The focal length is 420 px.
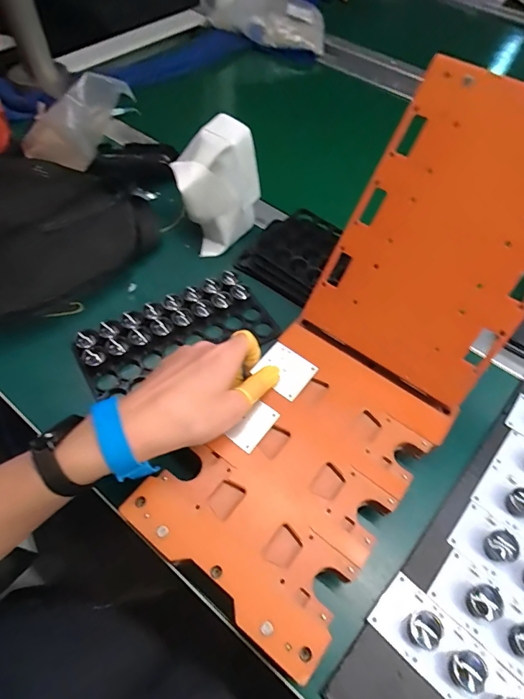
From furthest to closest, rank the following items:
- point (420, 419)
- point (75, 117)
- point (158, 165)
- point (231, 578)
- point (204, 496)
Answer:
point (158, 165), point (75, 117), point (420, 419), point (204, 496), point (231, 578)

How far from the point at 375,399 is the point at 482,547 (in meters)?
0.142

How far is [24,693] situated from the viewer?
15.60 inches

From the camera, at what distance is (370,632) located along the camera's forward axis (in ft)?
1.000

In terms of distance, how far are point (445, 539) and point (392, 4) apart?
4.402 ft

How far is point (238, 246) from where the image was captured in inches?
20.42

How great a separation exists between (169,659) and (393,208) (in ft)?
1.659

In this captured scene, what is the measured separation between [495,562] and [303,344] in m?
0.238

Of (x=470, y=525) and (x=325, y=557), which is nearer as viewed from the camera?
(x=325, y=557)

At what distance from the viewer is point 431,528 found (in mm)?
344

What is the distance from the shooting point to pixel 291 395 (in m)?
0.373

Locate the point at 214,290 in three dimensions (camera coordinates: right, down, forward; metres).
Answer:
(-0.052, -0.065, 0.458)

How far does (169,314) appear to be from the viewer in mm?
441

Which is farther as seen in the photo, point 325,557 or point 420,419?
point 420,419

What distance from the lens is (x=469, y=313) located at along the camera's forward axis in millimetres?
343

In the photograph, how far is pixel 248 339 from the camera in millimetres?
379

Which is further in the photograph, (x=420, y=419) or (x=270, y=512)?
(x=420, y=419)

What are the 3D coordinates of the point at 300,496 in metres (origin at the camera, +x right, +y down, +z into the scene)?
(0.030, 0.115, 0.327)

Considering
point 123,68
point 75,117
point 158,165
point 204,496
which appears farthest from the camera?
point 123,68

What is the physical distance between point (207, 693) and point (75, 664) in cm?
14.0

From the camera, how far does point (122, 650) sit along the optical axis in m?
0.449

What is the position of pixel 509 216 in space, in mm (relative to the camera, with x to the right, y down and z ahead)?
(189, -102, 319)

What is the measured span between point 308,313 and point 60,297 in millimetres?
253
